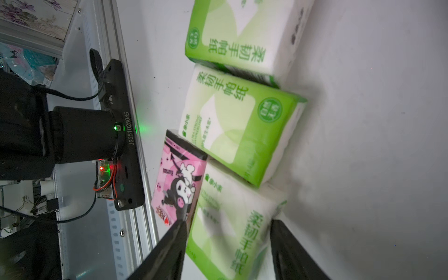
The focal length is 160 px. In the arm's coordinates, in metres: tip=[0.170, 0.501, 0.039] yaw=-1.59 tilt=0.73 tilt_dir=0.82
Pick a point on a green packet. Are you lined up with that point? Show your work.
Green packet: pixel (225, 206)
Spot straight below the gripper: (227, 226)
Error right in the picture ≈ -0.001 m
Error up in the picture ≈ 0.012 m
Picture right, in the arm's axes = (cos(yaw), sin(yaw)) = (cos(-1.59), sin(-1.59)) = (-0.019, -1.000)
Picture up, in the arm's axes = (-sin(yaw), cos(yaw)) = (1.000, -0.019)
Move = error right × picture right + error up × picture up = -0.001 × (-0.019, -1.000) + 0.012 × (1.000, -0.019) = (0.012, 0.001) m
Target = tip + move = (0.170, 0.501) + (0.012, 0.001) = (0.182, 0.502) m
Length of the move = √(0.012² + 0.001²) = 0.012 m
Lined up (within 0.02 m)? 0.012 < 0.02, so yes
